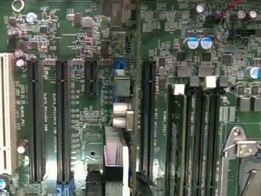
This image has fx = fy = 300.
depth to the gpu @ (115, 170) (mm): 130
the motherboard @ (88, 123) camera range (mm): 223
the point at (234, 88) camera distance (mm): 229
the point at (230, 50) depth value (mm): 225
the point at (244, 6) depth value (mm): 221
camera-to-point at (47, 50) distance (mm): 213
